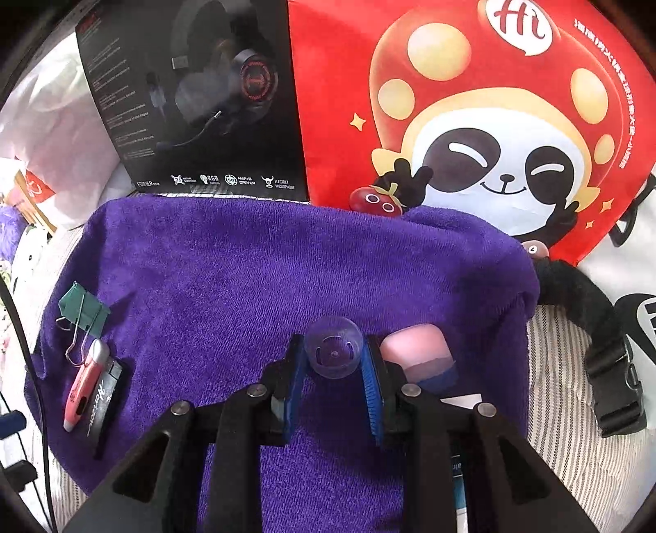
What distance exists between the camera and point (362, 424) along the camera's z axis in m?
0.106

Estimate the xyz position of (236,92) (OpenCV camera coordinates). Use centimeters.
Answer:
(-5.9, -11.4, 11.4)

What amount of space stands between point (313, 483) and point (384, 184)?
0.159m

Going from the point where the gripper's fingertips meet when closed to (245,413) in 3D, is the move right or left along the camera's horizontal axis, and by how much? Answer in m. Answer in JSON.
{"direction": "left", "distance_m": 0.028}

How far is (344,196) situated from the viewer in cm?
14.8

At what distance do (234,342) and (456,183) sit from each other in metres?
0.147

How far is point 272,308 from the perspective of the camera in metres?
0.137

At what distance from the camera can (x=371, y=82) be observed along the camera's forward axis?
0.088 m

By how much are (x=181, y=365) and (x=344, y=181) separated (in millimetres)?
144

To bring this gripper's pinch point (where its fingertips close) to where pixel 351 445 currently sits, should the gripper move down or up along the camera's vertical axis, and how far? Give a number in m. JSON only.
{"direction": "down", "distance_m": 0.042}

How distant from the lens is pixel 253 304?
139 mm

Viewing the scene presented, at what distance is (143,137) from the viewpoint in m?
0.146

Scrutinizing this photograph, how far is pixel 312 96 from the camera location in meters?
0.103

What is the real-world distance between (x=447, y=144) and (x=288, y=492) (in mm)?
185

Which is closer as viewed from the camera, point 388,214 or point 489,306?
point 489,306

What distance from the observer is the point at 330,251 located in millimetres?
138

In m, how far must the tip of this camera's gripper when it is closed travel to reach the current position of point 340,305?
0.024

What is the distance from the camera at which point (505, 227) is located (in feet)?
0.414

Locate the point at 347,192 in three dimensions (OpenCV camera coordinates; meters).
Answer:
(0.008, -0.052, 0.145)

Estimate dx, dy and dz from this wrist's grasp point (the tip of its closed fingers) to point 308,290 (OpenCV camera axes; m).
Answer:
(-0.015, -0.030, 0.012)

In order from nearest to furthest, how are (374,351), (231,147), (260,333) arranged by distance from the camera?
(374,351), (260,333), (231,147)

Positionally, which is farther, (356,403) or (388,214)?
(388,214)

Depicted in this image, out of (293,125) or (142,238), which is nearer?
(293,125)

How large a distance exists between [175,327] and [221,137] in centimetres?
13.2

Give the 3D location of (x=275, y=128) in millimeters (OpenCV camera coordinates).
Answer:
(-37, -94, 136)

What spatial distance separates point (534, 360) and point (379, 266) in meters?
0.124

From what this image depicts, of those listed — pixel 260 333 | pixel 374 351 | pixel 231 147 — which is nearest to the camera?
pixel 374 351
